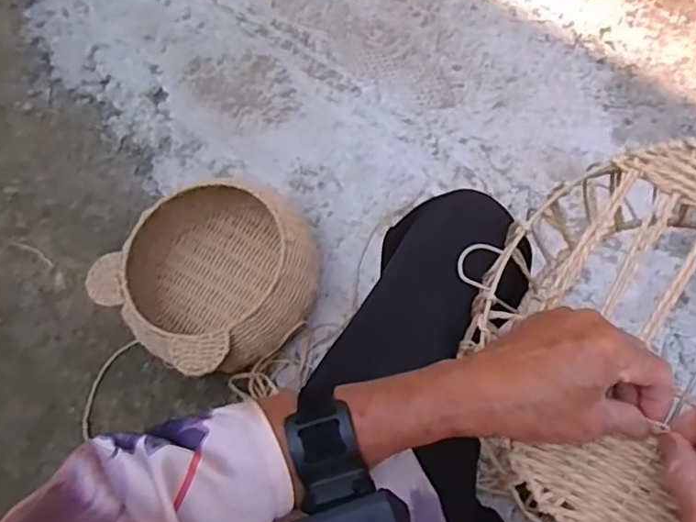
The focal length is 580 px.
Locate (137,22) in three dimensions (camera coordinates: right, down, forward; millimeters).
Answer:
(-452, -515, 1322)

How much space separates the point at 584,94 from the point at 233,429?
1072mm

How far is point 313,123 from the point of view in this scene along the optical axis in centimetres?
115.3

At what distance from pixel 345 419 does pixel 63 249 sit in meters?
0.912

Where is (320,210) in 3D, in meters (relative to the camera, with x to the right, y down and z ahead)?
(-0.045, -0.088, 1.045)

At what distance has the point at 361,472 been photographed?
31.8 cm

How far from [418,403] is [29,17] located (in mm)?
1404

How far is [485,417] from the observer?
304 mm

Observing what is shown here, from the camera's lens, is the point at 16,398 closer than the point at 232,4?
Yes

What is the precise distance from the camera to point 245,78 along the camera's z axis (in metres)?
1.233

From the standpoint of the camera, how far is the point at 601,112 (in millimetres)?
1121

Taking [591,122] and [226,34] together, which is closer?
[591,122]

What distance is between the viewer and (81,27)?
1.330m

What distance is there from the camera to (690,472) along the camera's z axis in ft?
0.982

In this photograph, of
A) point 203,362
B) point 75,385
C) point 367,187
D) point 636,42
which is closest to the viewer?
point 203,362

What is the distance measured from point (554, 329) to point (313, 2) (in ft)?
3.906

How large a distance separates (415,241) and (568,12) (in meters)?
1.024

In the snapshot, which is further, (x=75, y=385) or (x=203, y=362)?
(x=75, y=385)

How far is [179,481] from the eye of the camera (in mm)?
305

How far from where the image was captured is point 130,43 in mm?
1292

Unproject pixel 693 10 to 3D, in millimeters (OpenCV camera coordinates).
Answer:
(751, -540, 1231)

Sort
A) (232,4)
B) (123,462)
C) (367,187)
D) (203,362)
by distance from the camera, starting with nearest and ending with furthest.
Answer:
(123,462) < (203,362) < (367,187) < (232,4)

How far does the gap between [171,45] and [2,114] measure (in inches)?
13.95
